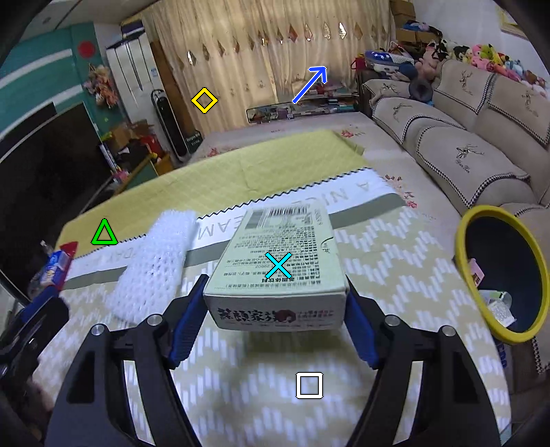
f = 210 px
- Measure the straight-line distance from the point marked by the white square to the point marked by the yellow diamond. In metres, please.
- 3.006 m
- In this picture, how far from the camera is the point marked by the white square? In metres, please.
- 0.114 m
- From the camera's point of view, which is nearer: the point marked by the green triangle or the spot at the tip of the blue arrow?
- the point marked by the green triangle
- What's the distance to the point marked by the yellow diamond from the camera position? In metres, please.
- 2.353 m
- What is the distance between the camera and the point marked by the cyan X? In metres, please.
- 0.111 m
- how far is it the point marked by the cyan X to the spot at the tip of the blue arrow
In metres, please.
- 2.892 m
